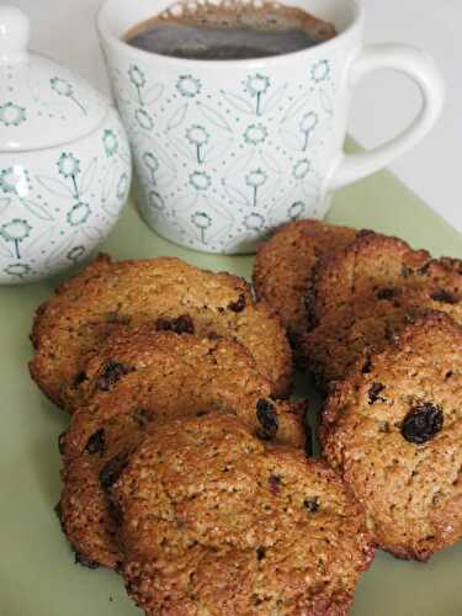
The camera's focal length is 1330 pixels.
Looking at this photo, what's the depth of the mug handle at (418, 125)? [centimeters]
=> Roughly 44.0 centimeters.
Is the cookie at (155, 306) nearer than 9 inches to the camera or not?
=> no
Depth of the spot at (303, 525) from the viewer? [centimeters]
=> 33.6 centimeters or so.
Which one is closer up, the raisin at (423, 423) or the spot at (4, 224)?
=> I'd say the raisin at (423, 423).
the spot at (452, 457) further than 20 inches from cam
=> no
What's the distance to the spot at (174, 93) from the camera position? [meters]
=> The spot at (174, 93) sits about 0.408 meters away.
